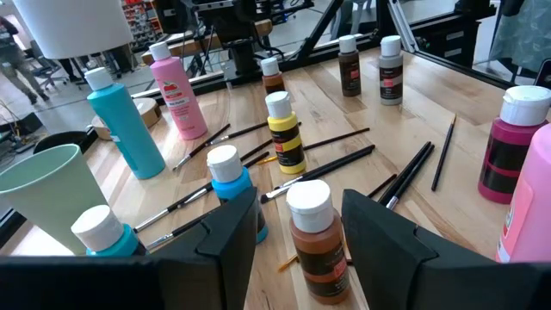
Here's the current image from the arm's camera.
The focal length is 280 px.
Question: Using screen coordinates where y increases downward, is the dy needed to move a cursor from the small blue white-capped paint bottle at (108,237) to the light blue bottle at (109,99) positive or negative?
(A) negative (B) positive
Answer: (A) negative

Question: Packing a shelf left to right in the order shown in the photo, does the small blue white-capped paint bottle at (108,237) go in before or after the brown bottle at (349,55)?
(A) before (B) after
Answer: (A) before

Question: In standard pixel coordinates, does the brown bottle at (349,55) have a larger x-coordinate than the light blue bottle at (109,99)?
(A) no (B) yes
Answer: (B) yes

Question: If y increases upward from the bottom of the image, is the y of the brown bottle at (349,55) minus the y of the small blue white-capped paint bottle at (108,237) negative or positive?
(A) negative (B) positive
Answer: (B) positive

